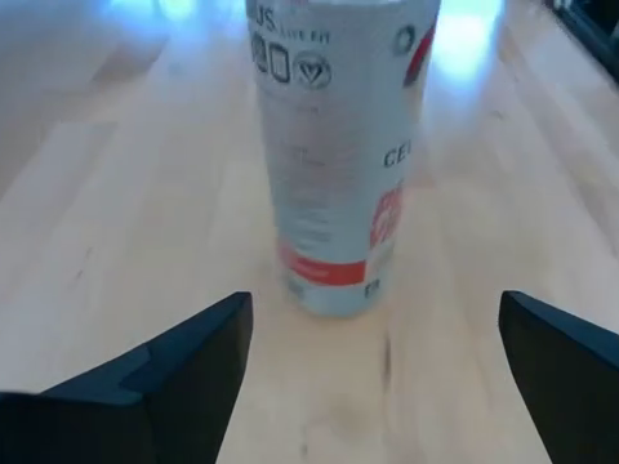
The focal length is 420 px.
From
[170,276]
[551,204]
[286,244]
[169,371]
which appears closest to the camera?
[169,371]

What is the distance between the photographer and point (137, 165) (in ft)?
0.966

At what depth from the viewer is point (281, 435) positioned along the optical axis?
173mm

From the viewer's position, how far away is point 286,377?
0.623 feet

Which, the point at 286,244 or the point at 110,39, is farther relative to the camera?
the point at 110,39

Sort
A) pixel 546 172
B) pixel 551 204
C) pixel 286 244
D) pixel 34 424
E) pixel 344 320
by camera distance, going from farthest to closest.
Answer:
pixel 546 172 → pixel 551 204 → pixel 344 320 → pixel 286 244 → pixel 34 424

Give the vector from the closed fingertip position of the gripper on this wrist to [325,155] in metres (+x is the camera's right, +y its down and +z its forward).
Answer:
(-0.011, -0.045, 0.025)

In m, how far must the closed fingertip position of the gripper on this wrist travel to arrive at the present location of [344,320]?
0.103

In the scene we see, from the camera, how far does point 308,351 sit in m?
0.198

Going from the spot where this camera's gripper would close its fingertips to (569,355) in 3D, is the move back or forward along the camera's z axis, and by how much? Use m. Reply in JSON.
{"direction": "back", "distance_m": 0.034}

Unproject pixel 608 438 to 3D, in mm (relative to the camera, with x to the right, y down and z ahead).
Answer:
(50, 34, 66)

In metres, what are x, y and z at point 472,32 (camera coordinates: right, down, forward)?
(0.172, -0.210, 0.431)

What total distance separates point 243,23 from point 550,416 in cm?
46.6

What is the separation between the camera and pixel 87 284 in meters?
0.228

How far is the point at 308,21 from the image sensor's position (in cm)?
10.4

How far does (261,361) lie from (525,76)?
13.59 inches

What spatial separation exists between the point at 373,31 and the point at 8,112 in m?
0.351

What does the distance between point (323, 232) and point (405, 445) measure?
94 millimetres

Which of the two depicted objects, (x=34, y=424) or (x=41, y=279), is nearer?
(x=34, y=424)

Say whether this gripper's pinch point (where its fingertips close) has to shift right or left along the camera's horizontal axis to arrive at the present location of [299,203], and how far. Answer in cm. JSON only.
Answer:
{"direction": "left", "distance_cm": 2.0}

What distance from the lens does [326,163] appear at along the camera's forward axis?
0.137 metres

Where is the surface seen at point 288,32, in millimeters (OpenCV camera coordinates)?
(-5, -51, 108)

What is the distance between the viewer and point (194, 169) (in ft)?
0.951

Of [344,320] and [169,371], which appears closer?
[169,371]

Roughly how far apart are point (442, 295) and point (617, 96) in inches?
10.99

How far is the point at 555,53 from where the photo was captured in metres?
0.400

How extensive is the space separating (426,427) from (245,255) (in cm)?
12.8
